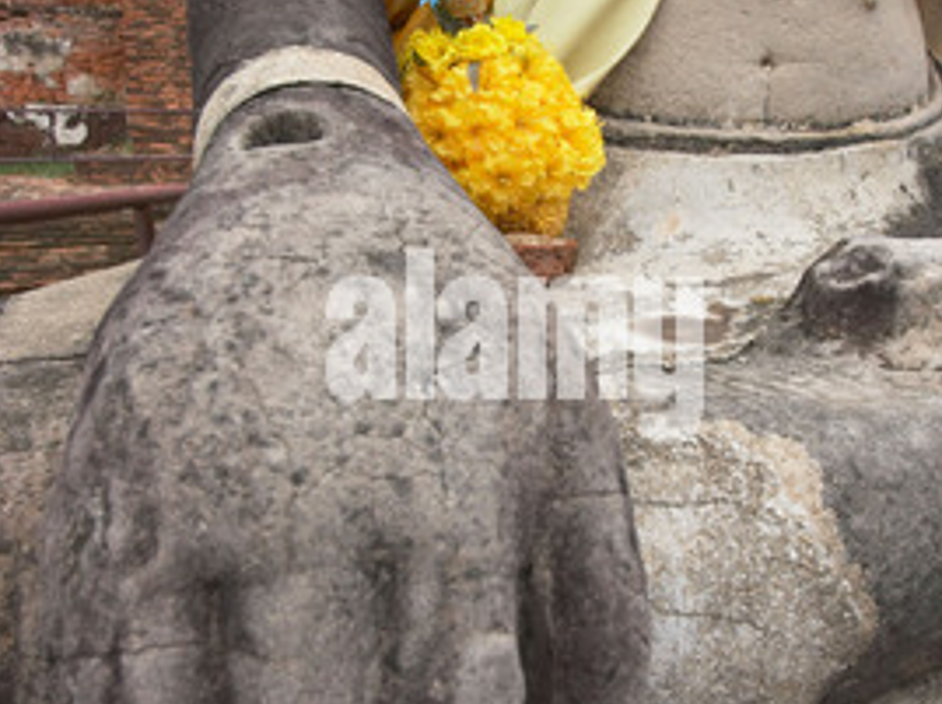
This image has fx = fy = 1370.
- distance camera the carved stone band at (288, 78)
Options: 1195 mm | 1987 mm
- 1195 mm
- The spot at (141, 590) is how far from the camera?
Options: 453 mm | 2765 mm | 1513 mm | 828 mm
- 828 mm
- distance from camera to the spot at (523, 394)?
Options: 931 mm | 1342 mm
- 931 mm
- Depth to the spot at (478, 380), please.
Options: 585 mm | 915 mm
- 915 mm
